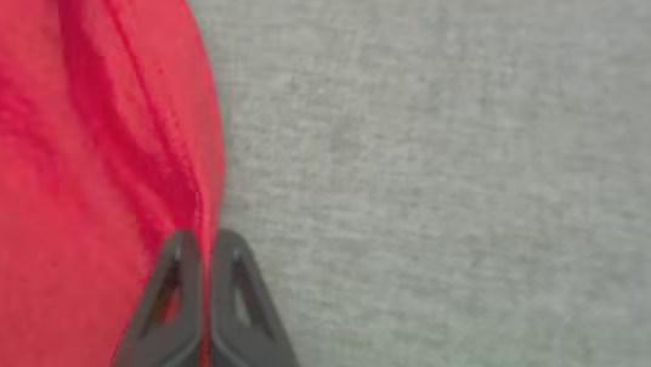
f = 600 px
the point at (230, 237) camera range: 4 inches
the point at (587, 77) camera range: 5 inches
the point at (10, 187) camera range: 4 inches
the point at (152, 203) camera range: 4 inches
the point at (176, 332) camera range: 3 inches
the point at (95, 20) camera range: 5 inches
